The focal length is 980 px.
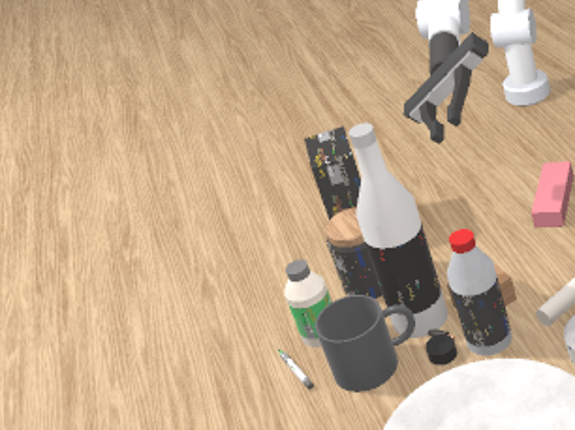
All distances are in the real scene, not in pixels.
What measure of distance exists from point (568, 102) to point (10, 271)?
1016 mm

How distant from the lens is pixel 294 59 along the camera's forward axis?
216.0cm

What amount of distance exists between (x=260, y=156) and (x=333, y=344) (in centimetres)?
68.3

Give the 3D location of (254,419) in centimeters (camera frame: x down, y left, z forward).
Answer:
(25.7, 4.0, 127.7)

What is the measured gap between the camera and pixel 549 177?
1.448 metres

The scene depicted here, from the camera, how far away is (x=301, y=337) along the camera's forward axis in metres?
1.361

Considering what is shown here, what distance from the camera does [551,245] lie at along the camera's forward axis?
1.365 m

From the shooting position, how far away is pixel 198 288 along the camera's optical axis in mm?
1553

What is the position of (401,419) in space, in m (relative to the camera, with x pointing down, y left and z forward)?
(0.240, -0.134, 1.177)

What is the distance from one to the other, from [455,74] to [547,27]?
71.8cm

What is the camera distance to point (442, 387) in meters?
1.197

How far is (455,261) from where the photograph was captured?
3.862ft

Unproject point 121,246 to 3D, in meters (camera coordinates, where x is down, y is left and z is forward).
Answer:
(0.053, 0.284, 1.728)

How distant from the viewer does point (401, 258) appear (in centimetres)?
123.0

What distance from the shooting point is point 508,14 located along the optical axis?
5.336ft
